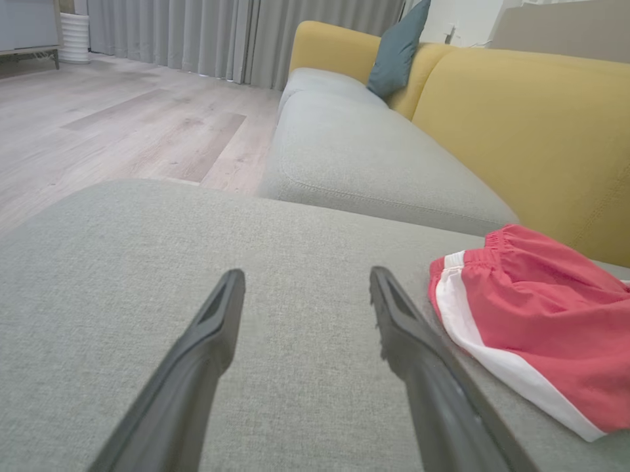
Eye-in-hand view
* **the teal pillow at pixel (399, 48) / the surface at (606, 305) distance:** 177.9 cm
* **camera proximity the mustard yellow sofa backrest at pixel (575, 130) vs the teal pillow at pixel (399, 48):** The mustard yellow sofa backrest
* **the surface at (255, 402) range from camera:** 18.6 cm
* **distance from camera to the surface at (5, 78):** 187.1 cm
* **further back: the surface at (616, 135) or the surface at (304, 108):** The surface at (304, 108)
* **the surface at (114, 57) depth:** 320.6 cm
